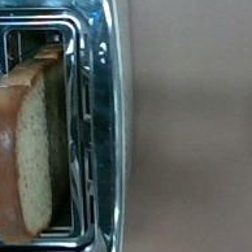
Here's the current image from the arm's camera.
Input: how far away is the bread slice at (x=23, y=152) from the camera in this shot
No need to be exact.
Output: Approximately 12 inches.
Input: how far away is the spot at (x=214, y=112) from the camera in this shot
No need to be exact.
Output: Approximately 20 inches.
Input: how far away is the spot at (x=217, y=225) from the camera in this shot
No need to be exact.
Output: Approximately 21 inches.
